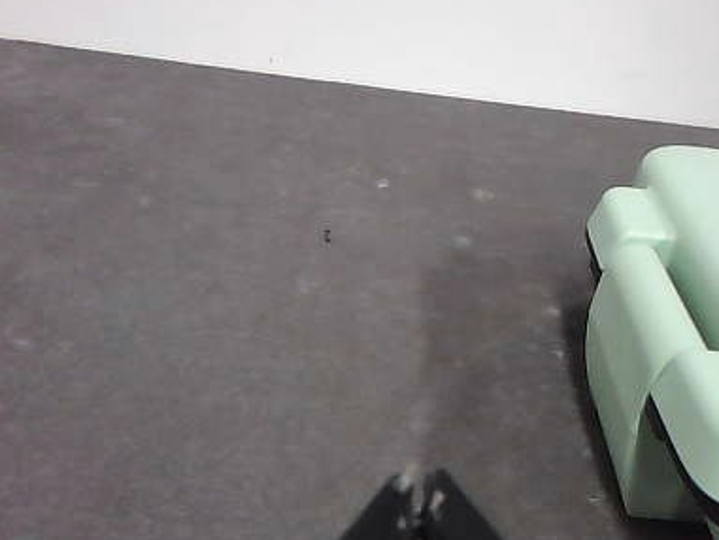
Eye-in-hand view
Q: Quick one: depth of the spot at pixel (x=350, y=2)? Answer in a sentence.
A: It's roughly 676 mm from the lens.
Q: Are the camera and the spot at pixel (x=665, y=0) less than 1000 mm apart? True or false?
A: True
Q: Please report the distance between the lens and the spot at pixel (x=21, y=114). Tell me briefly.
A: Looks like 576 mm.
Q: What's the as-the-crow-flies distance from the spot at pixel (x=385, y=386) to the spot at pixel (x=0, y=272)? Tell me briefly.
A: Roughly 185 mm.
